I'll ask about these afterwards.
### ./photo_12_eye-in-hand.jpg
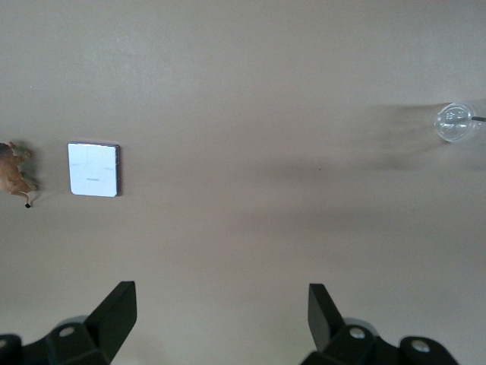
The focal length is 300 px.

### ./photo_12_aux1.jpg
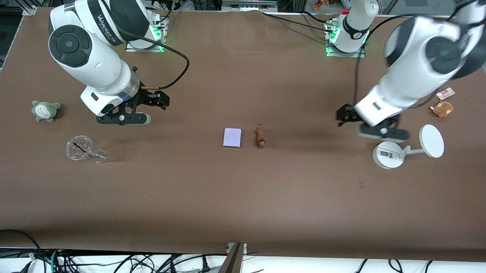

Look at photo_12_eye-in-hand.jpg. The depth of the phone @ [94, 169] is 47.2 cm.
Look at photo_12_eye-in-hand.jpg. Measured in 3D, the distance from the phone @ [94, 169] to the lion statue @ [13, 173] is 12.1 cm.
